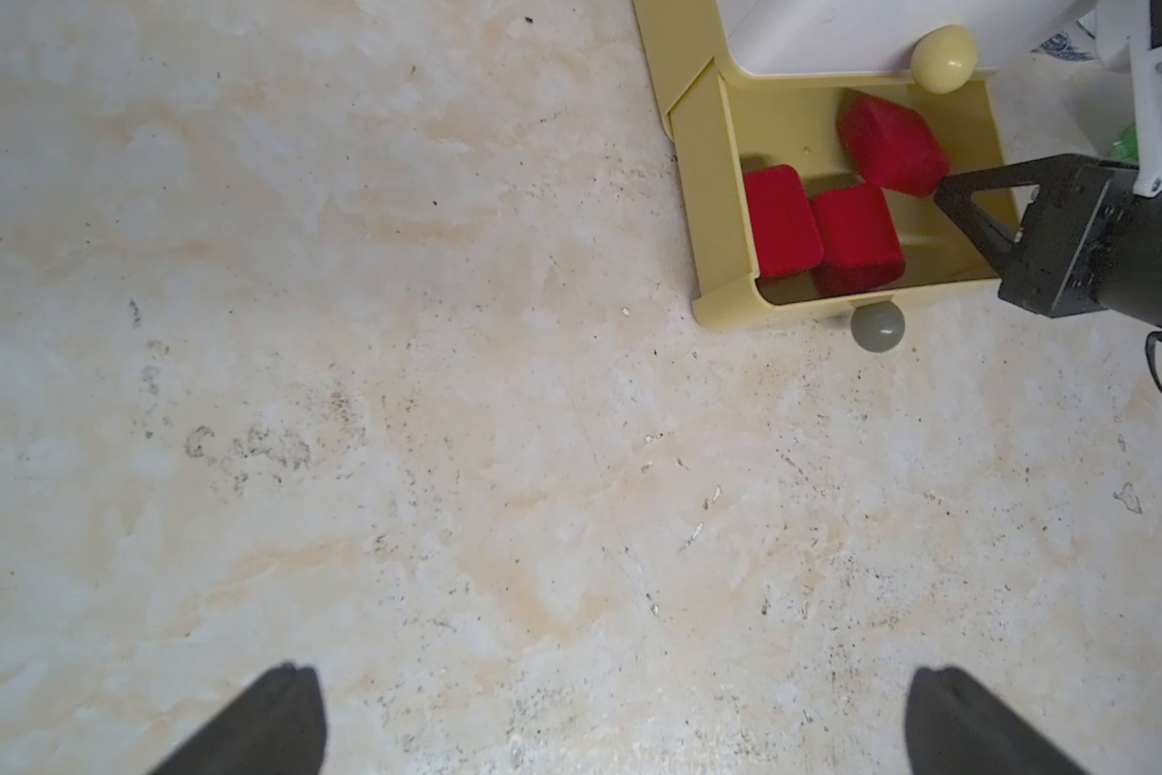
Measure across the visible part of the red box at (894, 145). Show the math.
Physical size ≈ 4.7 cm
Opposite edges: (880, 187), (907, 108)
Size in pixels = √((907 − 880)² + (187 − 108)²) = 83 px
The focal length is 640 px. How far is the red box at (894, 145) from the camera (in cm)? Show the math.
Depth = focal length × physical size ÷ size in pixels = 640 × 4.7 ÷ 83 = 36.2 cm
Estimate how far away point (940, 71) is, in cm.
29.5
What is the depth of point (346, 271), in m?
0.292
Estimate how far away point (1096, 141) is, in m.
0.513
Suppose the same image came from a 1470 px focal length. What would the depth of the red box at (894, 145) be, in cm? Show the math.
Depth = focal length × physical size ÷ size in pixels = 1470 × 4.7 ÷ 83 = 83.2 cm
